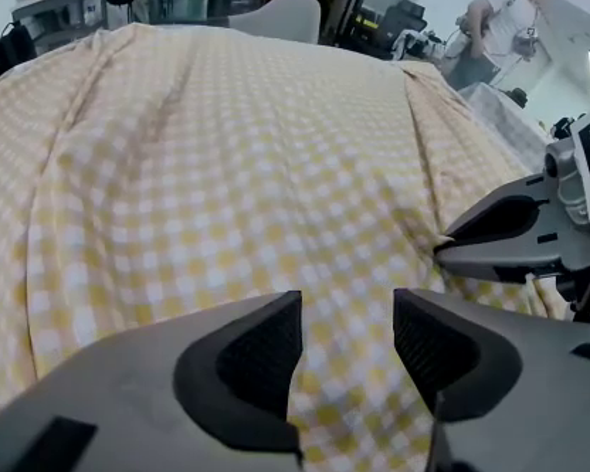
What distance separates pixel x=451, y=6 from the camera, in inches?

52.9 in

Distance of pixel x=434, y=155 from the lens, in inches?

9.3 in

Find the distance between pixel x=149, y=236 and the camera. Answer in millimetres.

135 mm

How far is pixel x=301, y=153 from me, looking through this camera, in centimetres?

19.6 cm

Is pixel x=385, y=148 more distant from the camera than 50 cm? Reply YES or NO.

NO

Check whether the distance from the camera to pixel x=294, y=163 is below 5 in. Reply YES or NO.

NO

